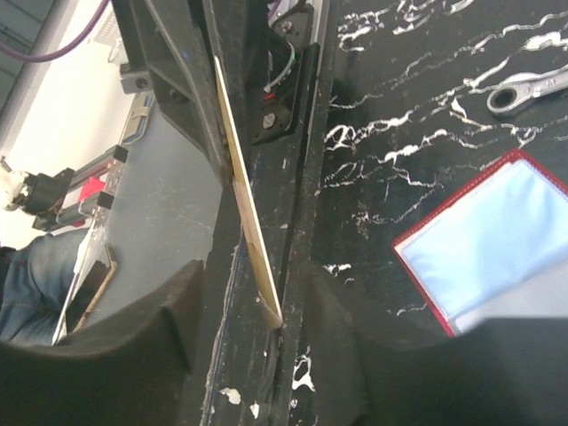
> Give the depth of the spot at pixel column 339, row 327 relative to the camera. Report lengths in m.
approximately 0.084 m
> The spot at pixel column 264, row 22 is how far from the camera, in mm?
approximately 194 mm
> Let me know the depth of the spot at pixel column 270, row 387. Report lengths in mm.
approximately 330 mm
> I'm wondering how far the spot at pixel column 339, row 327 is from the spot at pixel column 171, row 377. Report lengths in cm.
approximately 4.3 cm
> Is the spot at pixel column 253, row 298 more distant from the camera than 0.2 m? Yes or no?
yes
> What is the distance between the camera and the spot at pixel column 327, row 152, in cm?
approximately 38.6 cm
